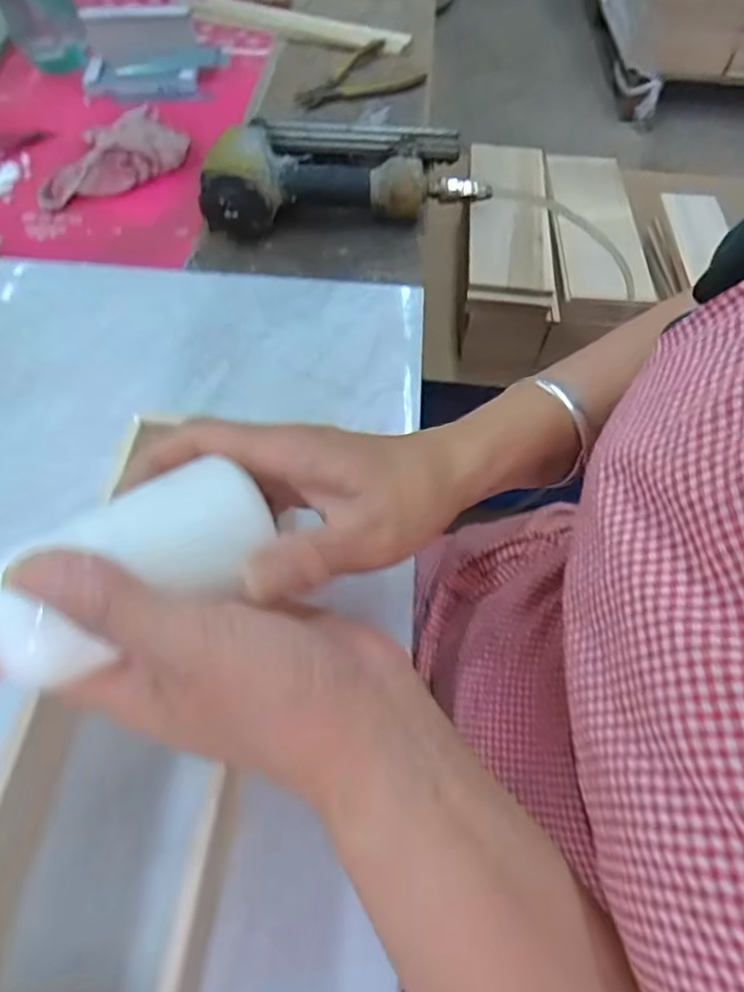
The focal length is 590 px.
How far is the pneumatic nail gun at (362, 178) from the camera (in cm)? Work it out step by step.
Opposite edges: (201, 217), (489, 185)
Physical size parallel to the image plane ≈ 27.2 cm
Apparent size = √((489 - 201)² + (217 - 185)²) = 290 px
Depth = focal length · physical size / apparent size = 590 · 27.2 / 290 = 55.3 cm
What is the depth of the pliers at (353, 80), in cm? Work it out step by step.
Opposite edges: (294, 100), (427, 74)
Physical size parallel to the image plane ≈ 15.7 cm
Apparent size = √((427 - 294)² + (100 - 74)²) = 136 px
Depth = focal length · physical size / apparent size = 590 · 15.7 / 136 = 68.1 cm
